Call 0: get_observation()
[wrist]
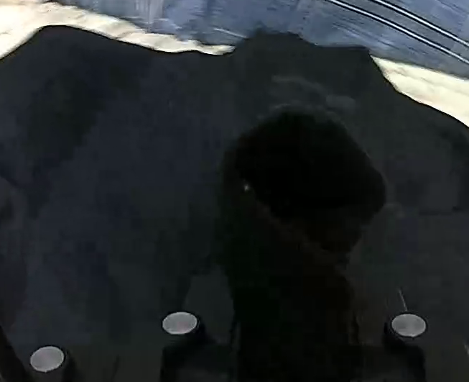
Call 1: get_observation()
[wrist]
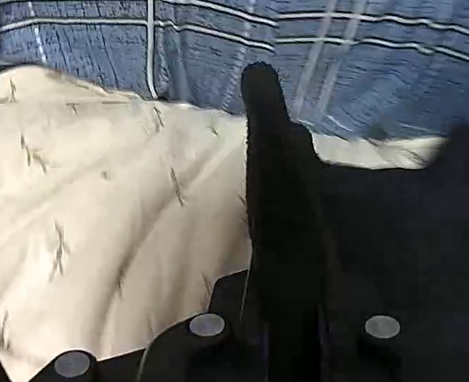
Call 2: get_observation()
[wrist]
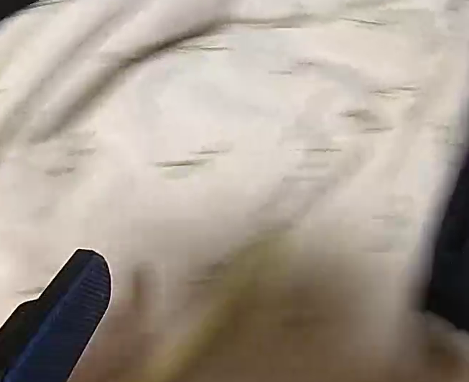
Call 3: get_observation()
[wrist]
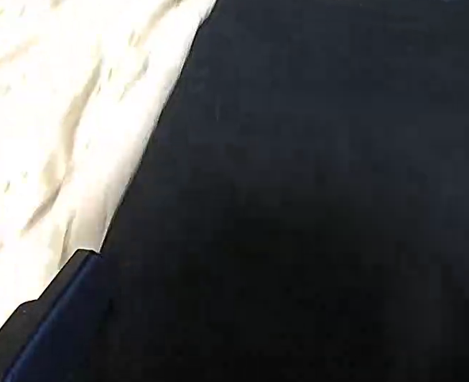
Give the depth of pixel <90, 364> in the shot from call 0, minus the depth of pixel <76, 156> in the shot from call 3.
-8.1 cm.
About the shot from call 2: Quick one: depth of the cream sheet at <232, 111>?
~19.1 cm.
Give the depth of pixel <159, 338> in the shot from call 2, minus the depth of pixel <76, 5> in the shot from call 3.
-6.0 cm.
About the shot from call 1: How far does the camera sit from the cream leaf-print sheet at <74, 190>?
~20.3 cm.
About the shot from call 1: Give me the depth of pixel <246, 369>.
~7.8 cm.
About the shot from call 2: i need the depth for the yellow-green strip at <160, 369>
~14.7 cm.
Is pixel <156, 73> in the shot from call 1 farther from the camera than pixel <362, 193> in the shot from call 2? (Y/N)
Y.
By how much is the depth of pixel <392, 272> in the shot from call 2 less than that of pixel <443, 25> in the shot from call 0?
18.8 cm.
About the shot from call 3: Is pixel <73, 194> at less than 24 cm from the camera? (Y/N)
Y.
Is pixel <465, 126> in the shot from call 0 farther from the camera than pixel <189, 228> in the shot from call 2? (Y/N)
Y.
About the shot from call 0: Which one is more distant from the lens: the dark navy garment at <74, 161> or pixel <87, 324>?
The dark navy garment at <74, 161>.
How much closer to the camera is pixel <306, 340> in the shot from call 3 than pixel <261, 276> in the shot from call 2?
4.3 cm.
